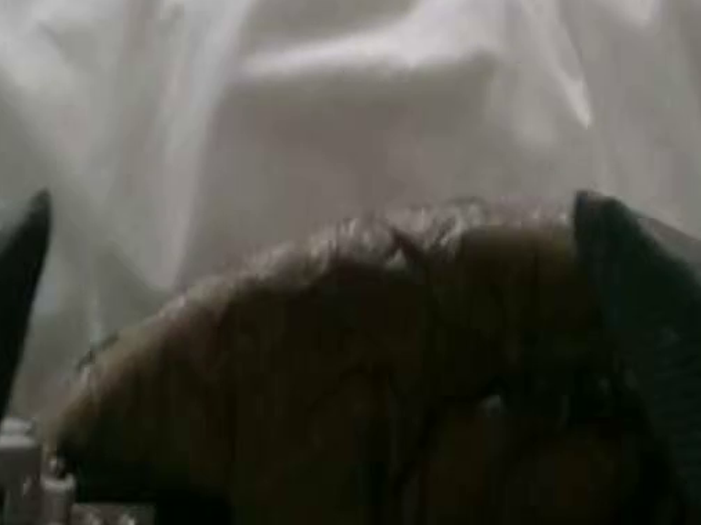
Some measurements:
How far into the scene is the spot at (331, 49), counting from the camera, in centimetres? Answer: about 26.5 cm
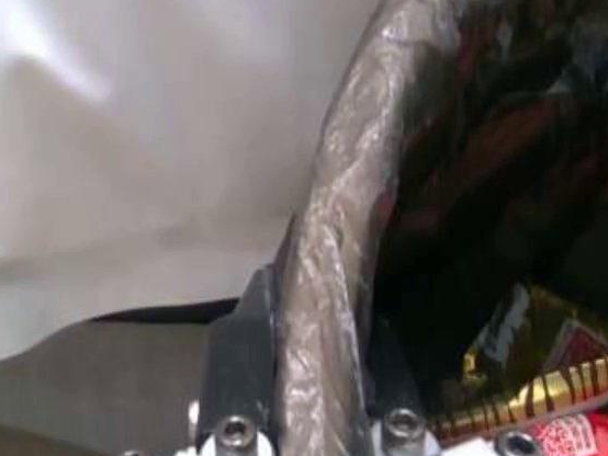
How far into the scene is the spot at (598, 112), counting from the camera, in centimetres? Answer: about 19.1 cm
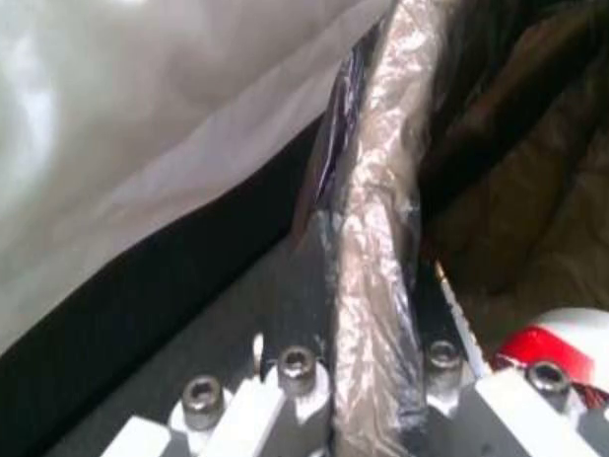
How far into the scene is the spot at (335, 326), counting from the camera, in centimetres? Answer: about 10.4 cm
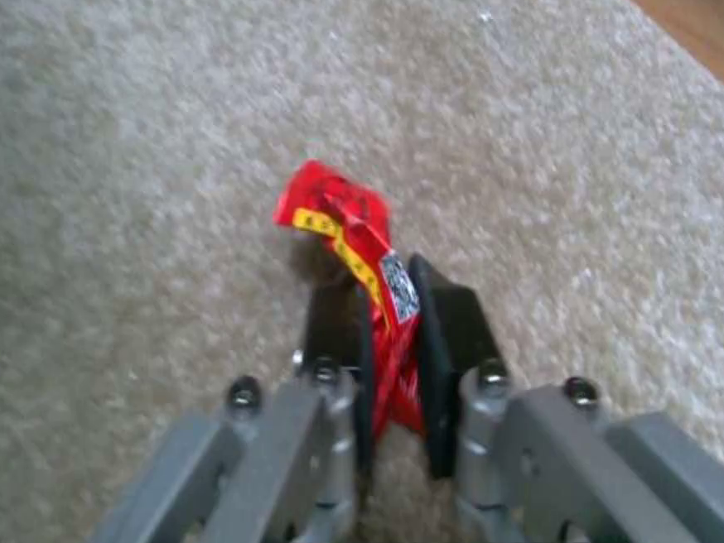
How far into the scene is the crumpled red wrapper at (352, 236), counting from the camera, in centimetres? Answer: about 10.8 cm
